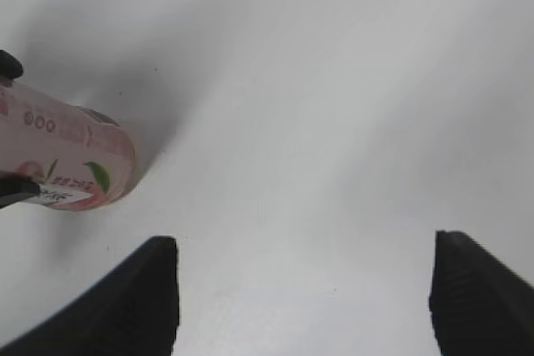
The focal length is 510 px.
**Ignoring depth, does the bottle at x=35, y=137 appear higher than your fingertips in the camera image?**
Yes.

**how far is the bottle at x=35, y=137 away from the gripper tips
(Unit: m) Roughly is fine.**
The straight-line distance between the gripper tips and the bottle at x=35, y=137 is 0.18 m.

